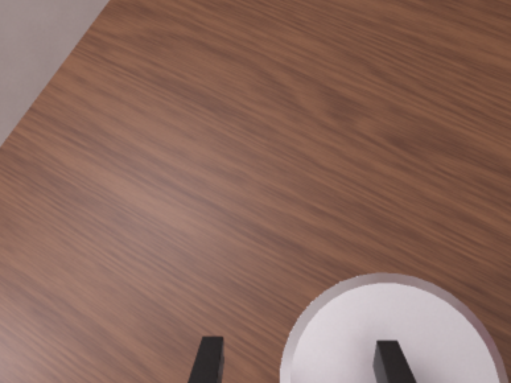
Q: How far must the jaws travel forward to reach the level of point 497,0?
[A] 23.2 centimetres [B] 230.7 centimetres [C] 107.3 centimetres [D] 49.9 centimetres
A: A
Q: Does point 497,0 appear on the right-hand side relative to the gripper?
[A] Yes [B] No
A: A
